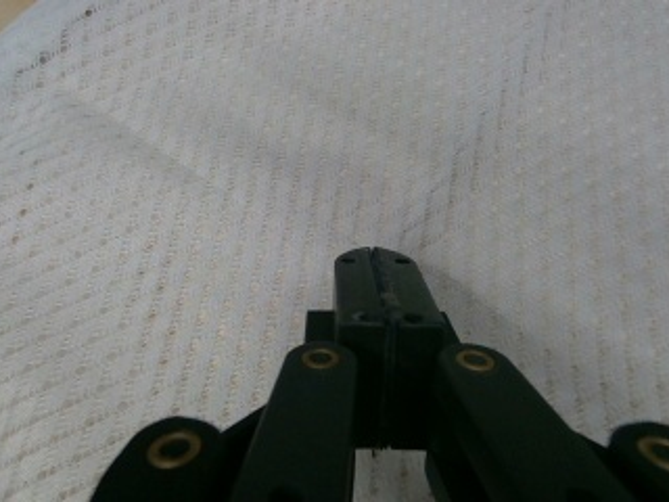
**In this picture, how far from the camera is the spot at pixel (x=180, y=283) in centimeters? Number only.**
11.9

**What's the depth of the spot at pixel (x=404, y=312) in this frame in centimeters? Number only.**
7.7

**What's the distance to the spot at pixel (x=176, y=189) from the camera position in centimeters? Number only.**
12.8

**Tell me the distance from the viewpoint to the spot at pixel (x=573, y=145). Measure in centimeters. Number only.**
12.5

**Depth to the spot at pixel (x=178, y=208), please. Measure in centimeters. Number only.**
12.7

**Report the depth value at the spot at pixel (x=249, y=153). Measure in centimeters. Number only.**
13.0

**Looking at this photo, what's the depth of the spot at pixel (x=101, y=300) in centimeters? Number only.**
11.9

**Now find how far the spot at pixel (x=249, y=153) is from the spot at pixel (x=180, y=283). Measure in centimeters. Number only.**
4.1

